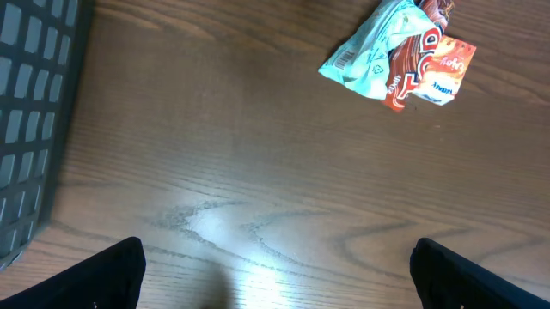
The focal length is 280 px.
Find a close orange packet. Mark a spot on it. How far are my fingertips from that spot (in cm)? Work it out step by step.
Where the fingertips would meet: at (274, 253), depth ≈ 9.5 cm
Close orange packet: at (438, 87), depth ≈ 31.4 cm
Forward = object depth − fingertip depth = 31.4 − 9.5 = 21.9 cm
Right of the fingertips ≈ 18.4 cm
Down from the fingertips ≈ -11.1 cm
Total distance = √(forward² + right² + down²) = √(21.9² + 18.4² + (-11.1)²) = 30.7 cm
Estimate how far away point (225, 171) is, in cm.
33.0
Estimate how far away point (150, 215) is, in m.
0.326
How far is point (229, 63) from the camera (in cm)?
32.0
